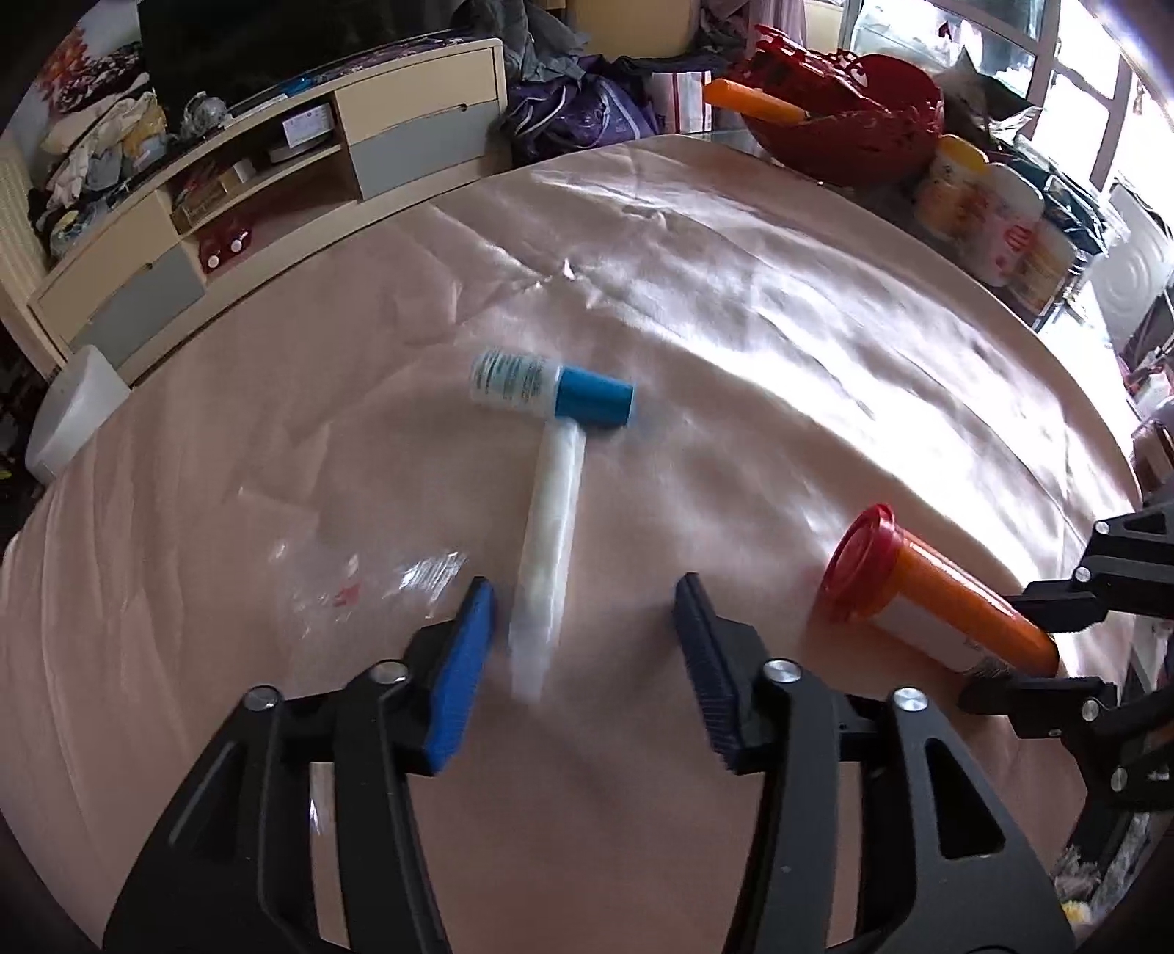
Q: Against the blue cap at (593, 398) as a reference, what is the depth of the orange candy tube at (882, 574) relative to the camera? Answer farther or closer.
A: closer
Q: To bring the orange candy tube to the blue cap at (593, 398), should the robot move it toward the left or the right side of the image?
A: left
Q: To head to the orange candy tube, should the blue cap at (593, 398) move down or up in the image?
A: down
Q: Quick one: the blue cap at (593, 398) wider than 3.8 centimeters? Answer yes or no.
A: No
